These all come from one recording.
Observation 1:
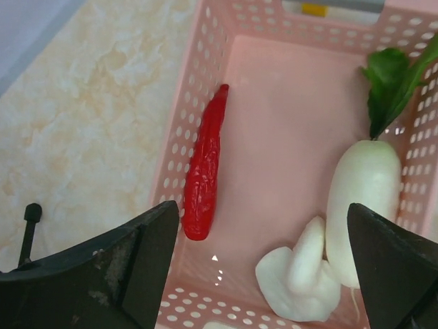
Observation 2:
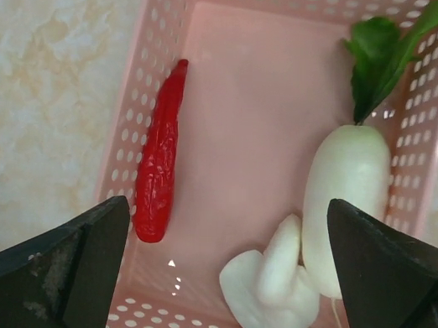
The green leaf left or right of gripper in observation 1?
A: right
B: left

A

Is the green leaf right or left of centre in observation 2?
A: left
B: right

B

